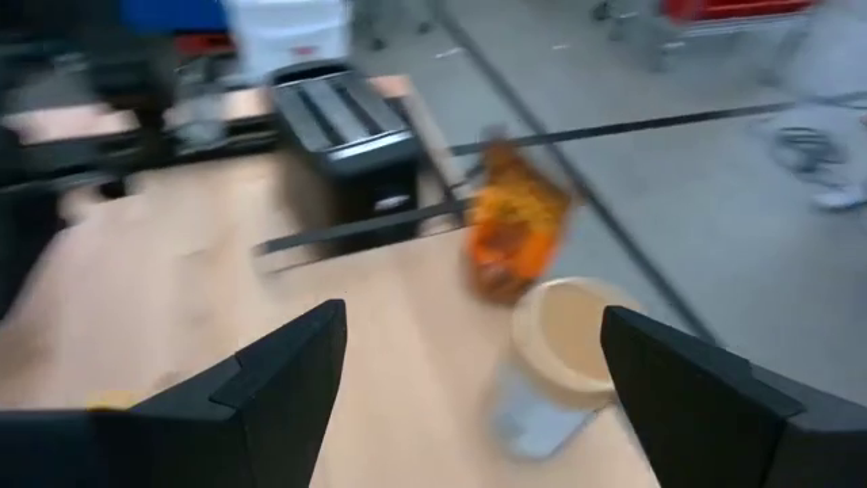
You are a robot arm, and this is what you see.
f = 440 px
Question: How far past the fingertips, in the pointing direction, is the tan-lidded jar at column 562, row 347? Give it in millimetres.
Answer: 73 mm

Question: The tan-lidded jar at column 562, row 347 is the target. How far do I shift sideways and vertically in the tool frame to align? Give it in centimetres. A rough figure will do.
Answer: Right: 5 cm, down: 6 cm

